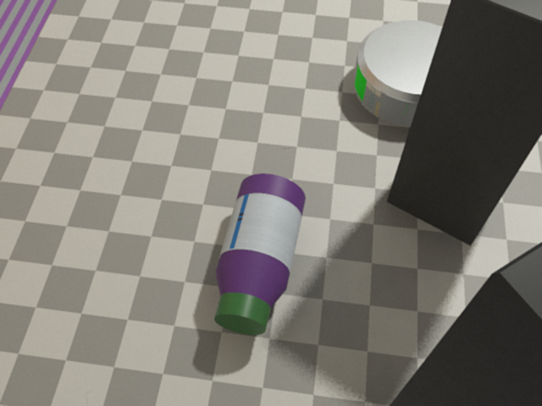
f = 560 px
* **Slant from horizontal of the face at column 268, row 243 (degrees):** 19°
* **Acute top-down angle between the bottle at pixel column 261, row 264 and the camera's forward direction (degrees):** 12°
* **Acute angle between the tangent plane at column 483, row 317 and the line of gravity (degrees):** 0°
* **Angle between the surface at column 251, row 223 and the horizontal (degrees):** 13°
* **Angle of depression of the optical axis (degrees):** 58°
